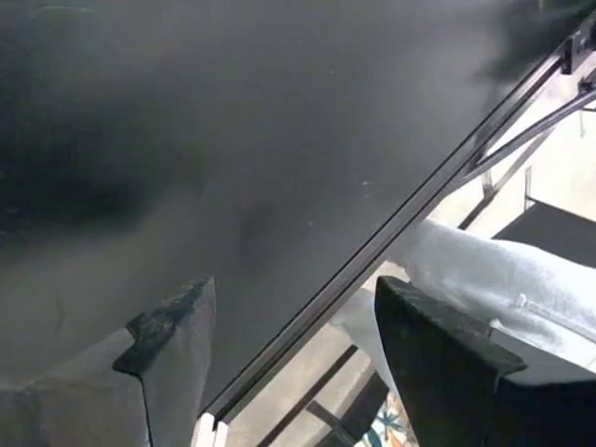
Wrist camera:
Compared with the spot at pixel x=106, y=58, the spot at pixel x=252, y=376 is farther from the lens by 3 inches.
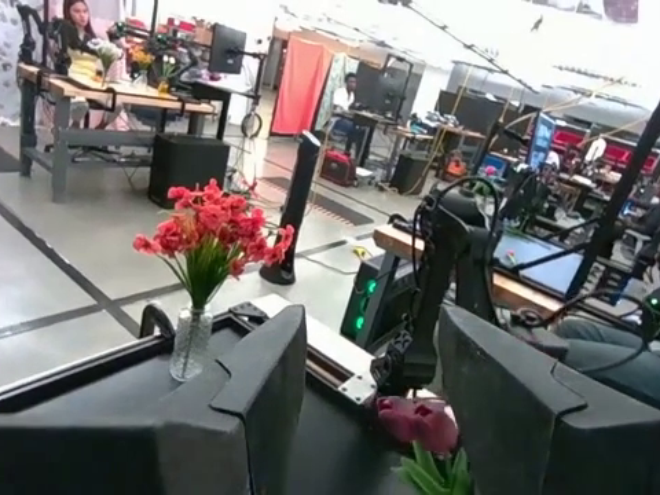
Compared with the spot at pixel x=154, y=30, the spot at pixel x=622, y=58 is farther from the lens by 34 inches.
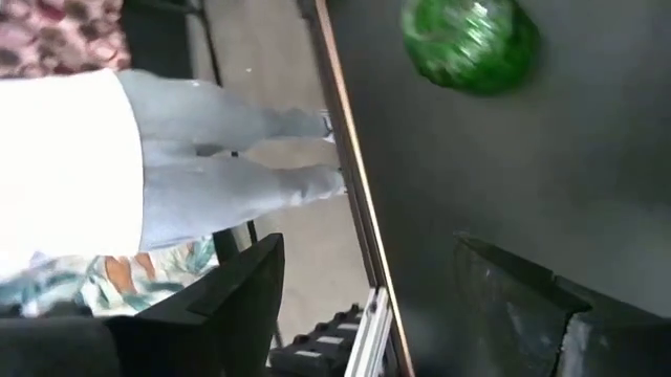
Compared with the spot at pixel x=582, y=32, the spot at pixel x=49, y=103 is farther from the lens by 15 inches.
